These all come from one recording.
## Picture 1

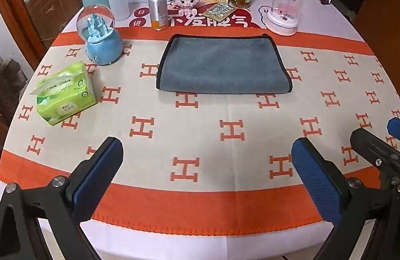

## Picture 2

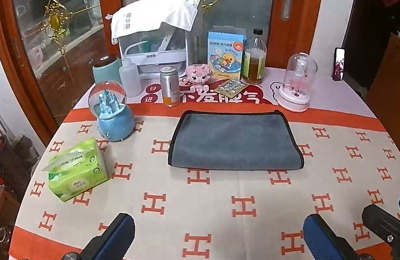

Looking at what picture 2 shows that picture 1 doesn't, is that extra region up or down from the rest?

up

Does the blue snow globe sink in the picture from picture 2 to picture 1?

no

